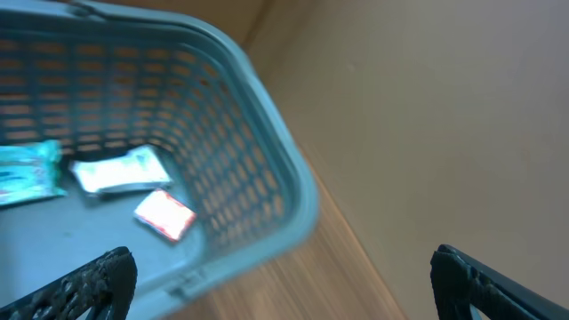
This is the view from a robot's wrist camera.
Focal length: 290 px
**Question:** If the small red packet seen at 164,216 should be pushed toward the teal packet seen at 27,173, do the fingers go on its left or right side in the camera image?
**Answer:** right

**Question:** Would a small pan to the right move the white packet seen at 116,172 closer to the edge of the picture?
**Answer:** yes

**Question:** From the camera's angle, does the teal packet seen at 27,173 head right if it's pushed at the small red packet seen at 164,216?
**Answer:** yes

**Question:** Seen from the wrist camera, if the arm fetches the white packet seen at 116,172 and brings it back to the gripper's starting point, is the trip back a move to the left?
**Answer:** no

